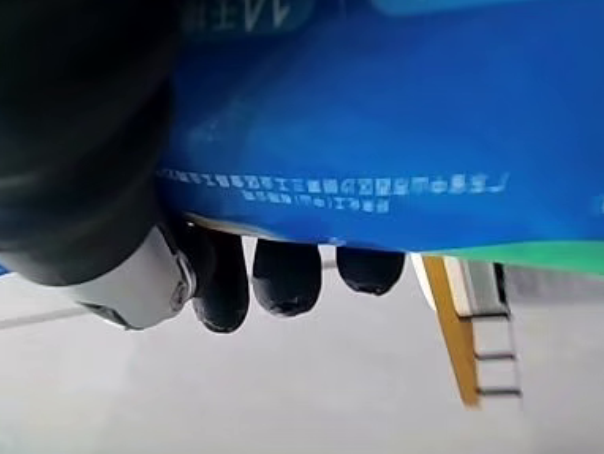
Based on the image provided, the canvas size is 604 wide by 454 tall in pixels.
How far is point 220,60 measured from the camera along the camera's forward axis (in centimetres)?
8.7

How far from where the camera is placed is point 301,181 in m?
0.092

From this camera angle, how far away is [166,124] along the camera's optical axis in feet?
0.264

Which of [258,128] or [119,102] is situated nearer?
[119,102]

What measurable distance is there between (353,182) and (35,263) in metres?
0.055

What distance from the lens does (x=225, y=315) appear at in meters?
0.141

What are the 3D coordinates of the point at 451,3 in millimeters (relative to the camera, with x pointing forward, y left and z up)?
(77, -21, 31)

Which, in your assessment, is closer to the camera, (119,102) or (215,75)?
(119,102)

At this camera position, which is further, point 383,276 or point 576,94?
point 383,276

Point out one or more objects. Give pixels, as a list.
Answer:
- tube (525, 136)

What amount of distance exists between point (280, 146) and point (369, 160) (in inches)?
0.61

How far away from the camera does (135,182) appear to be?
0.076 m

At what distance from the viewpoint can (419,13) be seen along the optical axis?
3.08 inches

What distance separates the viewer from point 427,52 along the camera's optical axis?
0.261ft

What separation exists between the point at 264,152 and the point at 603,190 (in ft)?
0.173

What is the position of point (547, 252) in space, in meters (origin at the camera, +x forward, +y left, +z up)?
(0.088, -0.040, -0.004)

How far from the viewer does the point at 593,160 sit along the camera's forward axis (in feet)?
0.260

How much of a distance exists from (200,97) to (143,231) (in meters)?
0.026
